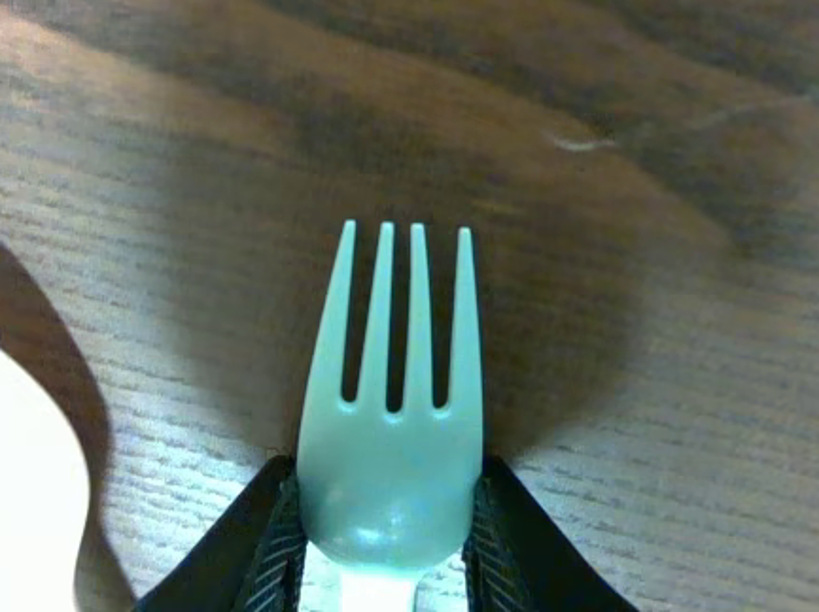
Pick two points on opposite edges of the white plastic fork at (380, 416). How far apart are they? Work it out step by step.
True size ≈ 2.5 cm
Edge pixels: (303, 416), (481, 416)
Apparent size = 481 - 303 = 178 px
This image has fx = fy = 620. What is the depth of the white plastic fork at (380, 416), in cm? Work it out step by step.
Distance from the camera = focal length · true size / apparent size = 620 · 2.5 / 178 = 8.7 cm
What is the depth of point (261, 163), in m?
0.084
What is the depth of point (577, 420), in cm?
9.3
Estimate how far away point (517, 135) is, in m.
0.080
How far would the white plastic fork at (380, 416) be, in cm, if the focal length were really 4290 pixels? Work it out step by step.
Distance from the camera = focal length · true size / apparent size = 4290 · 2.5 / 178 = 60.3 cm
